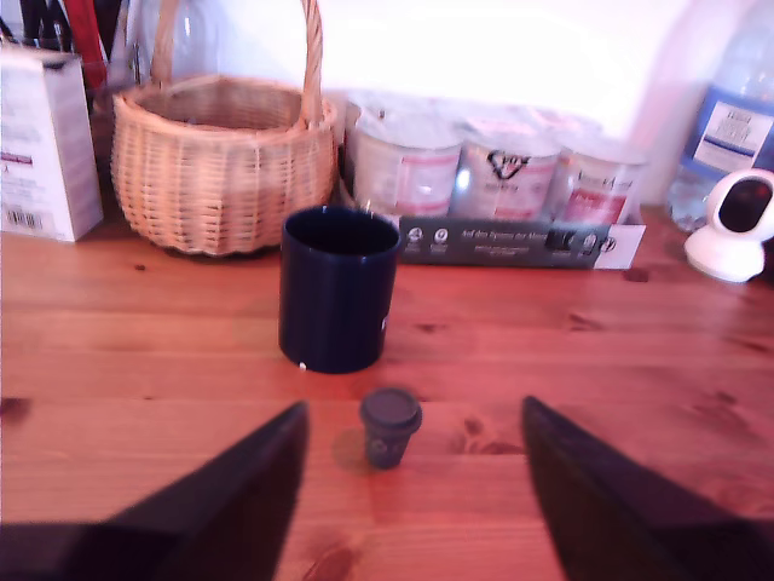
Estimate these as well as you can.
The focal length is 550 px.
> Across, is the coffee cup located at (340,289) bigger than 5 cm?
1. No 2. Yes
2. Yes
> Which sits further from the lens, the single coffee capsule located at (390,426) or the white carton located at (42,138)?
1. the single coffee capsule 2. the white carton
2. the white carton
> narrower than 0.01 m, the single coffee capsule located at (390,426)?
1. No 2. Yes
1. No
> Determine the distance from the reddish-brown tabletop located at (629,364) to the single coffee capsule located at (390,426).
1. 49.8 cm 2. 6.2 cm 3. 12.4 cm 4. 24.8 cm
4. 24.8 cm
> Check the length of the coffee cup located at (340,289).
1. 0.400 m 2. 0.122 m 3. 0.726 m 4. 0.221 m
2. 0.122 m
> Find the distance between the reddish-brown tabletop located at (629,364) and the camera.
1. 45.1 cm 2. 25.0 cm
1. 45.1 cm
